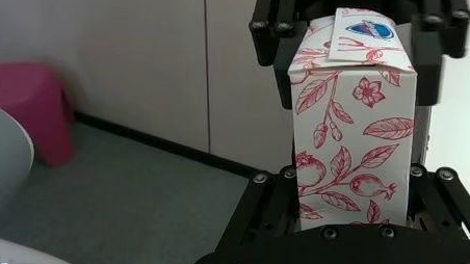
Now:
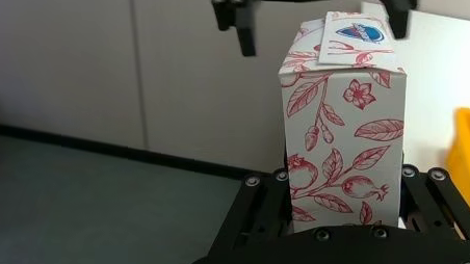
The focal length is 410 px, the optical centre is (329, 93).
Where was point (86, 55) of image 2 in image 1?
[160, 56]
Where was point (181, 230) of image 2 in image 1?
hidden
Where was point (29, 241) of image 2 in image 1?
[94, 229]
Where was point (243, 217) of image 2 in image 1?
on the gripper
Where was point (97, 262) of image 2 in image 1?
[149, 260]
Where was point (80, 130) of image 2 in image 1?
[150, 127]
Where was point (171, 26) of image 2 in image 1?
[239, 33]
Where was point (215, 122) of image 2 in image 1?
[276, 132]
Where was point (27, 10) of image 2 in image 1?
[112, 10]
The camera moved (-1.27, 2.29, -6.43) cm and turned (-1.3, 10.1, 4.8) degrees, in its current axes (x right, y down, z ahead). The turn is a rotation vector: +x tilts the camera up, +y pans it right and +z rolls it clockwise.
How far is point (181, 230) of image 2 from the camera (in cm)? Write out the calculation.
Match in image 1: hidden, so can't triangulate
Estimated depth ~ 106.1 cm
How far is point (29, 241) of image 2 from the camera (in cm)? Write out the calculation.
Match in image 1: (94, 229)
Lens distortion: small
Without the rotation = (94, 229) rotated by (1.3, -10.1, -4.8) degrees = (3, 260)
Parallax in x = 3 - 29 = -26 px
Pixels from centre = 3 - 329 = -326 px
Depth = (focal length * move right - pixels from centre * move ahead) / parallax = (410 * (-1.27) - (-326) * (-6.43)) / (-26) = (-520.7 - 2096.18) / (-26) = -2616.88 / (-26) = 100.6 cm
